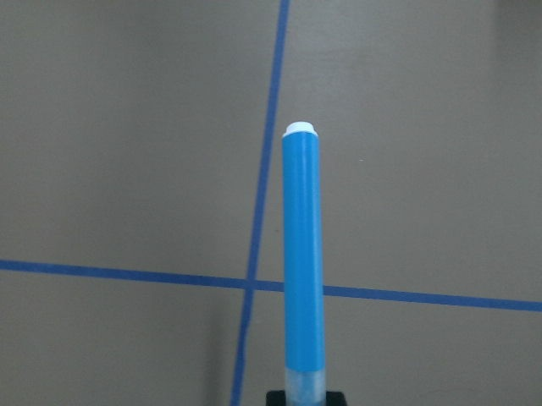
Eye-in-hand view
[request] Could you work out the distance between pixel <501, 90> and pixel <44, 312> in cm? Number only.
[reply] 52.9
[request] In this picture, how far from the camera is pixel <44, 312> in cm? Number only.
[reply] 38.4
[request] From where this photo was taken, how far away is pixel <501, 90> in cm? Number only.
[reply] 42.3
[request] Give me the depth of pixel <405, 13>. In cm, please. Number only.
[reply] 42.5
